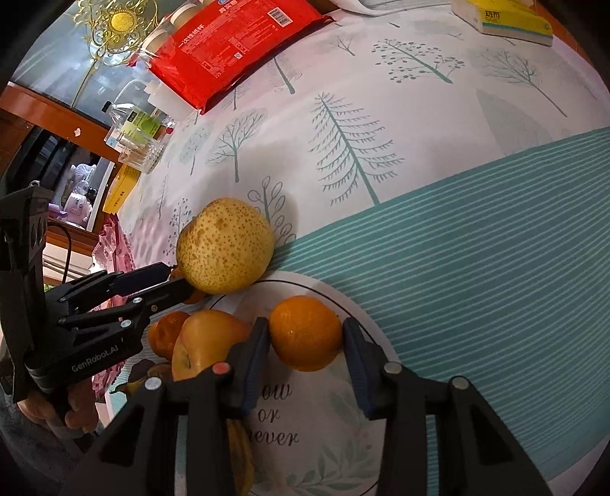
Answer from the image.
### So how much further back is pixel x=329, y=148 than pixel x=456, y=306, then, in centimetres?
6.6

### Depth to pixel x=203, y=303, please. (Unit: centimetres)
19.7

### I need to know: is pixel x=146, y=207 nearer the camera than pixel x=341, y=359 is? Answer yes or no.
No.

